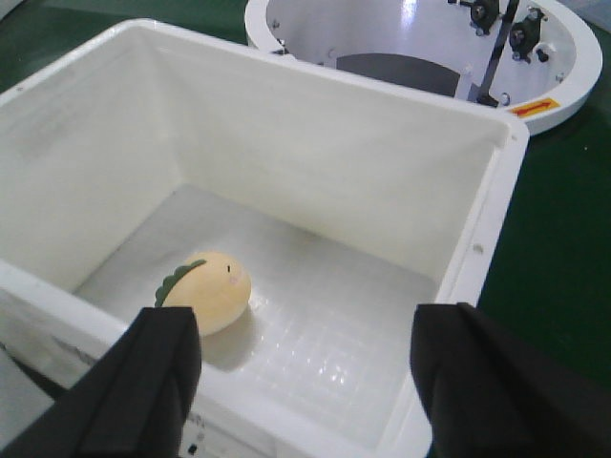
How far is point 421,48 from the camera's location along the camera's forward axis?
3.584 feet

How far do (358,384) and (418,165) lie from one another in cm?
20.6

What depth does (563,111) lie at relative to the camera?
0.667 meters

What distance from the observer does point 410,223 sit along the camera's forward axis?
461mm

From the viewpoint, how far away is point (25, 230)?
1.365 feet

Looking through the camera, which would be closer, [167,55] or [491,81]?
[167,55]

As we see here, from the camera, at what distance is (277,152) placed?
480 millimetres

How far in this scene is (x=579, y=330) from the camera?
469 millimetres

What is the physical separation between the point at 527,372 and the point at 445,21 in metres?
1.048

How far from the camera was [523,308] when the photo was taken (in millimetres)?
483

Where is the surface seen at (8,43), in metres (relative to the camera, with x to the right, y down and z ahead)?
(-0.508, -0.291, 0.809)

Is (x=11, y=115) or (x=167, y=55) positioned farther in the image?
(x=167, y=55)

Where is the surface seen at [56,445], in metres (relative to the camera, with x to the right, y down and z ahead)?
(-0.035, 0.033, 0.067)

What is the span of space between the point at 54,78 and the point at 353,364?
0.363 m

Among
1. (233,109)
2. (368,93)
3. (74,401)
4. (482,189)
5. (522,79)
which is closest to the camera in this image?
(74,401)

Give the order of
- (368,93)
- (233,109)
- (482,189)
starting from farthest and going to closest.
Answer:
(233,109), (368,93), (482,189)

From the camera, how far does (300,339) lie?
0.464 m

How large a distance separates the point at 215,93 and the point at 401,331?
29.8 cm

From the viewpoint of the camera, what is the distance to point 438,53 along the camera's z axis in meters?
1.084

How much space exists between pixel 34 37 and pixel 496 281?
0.837m

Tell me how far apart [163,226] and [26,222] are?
0.158 meters

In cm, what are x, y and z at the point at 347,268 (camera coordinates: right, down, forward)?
(4.6, 6.0, 51.7)

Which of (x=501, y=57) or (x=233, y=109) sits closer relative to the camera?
(x=233, y=109)
